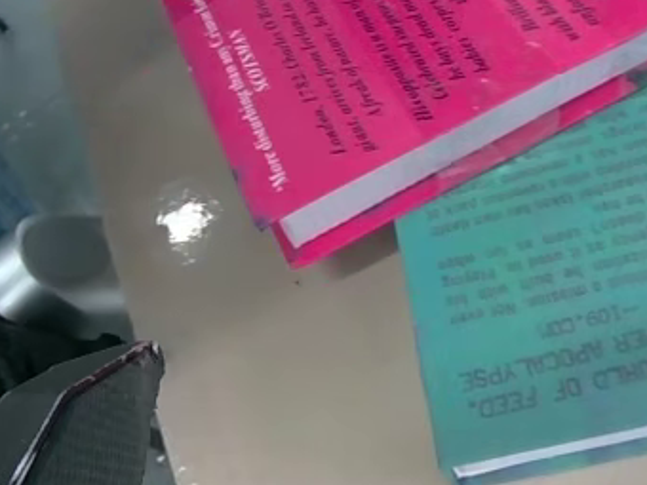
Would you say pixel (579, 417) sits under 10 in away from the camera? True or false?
True
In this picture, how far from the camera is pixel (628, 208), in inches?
9.1
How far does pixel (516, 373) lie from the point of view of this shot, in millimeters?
216
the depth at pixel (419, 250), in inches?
9.8
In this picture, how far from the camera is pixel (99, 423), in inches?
3.2
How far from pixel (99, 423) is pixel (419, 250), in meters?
0.177
